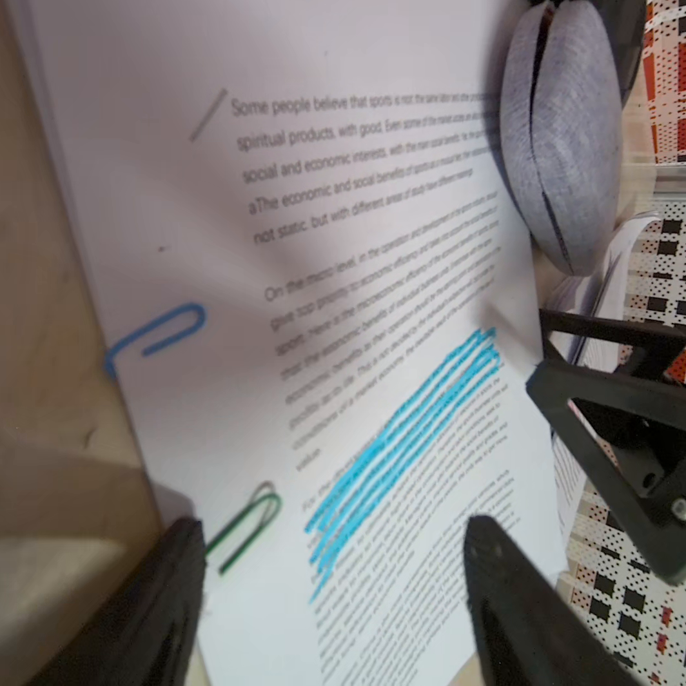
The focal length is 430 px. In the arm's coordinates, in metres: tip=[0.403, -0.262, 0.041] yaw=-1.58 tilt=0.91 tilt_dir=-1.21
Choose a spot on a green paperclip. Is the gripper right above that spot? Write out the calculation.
Green paperclip: pixel (259, 499)
Where the gripper would land: (253, 491)
Error right in the image ≈ 0.002 m
Error up in the image ≈ -0.003 m
Image right, in the arm's axes = (cos(yaw), sin(yaw)) = (cos(-1.58), sin(-1.58)) = (-0.009, -1.000)
Image up, in the arm's axes = (-sin(yaw), cos(yaw)) = (1.000, -0.009)
Move = error right × image right + error up × image up = 0.002 × (-0.009, -1.000) + (-0.003) × (1.000, -0.009) = (-0.003, -0.002) m
Goal = tip + move = (0.403, -0.262) + (-0.003, -0.002) = (0.400, -0.264) m
Length of the move = √((-0.003)² + (-0.002)²) = 0.004 m
Lined up (within 0.02 m)? 0.004 < 0.02, so yes
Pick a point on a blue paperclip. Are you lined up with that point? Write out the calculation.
Blue paperclip: pixel (195, 308)
Where the gripper would land: (253, 491)
Error right in the image ≈ -0.014 m
Error up in the image ≈ 0.048 m
Image right, in the arm's axes = (cos(yaw), sin(yaw)) = (cos(-1.58), sin(-1.58)) = (-0.009, -1.000)
Image up, in the arm's axes = (-sin(yaw), cos(yaw)) = (1.000, -0.009)
Move = error right × image right + error up × image up = -0.014 × (-0.009, -1.000) + 0.048 × (1.000, -0.009) = (0.048, 0.014) m
Goal = tip + move = (0.403, -0.262) + (0.048, 0.014) = (0.451, -0.248) m
Length of the move = √(0.048² + 0.014²) = 0.050 m
Lined up (within 0.02 m)? 0.050 ≥ 0.02, so no
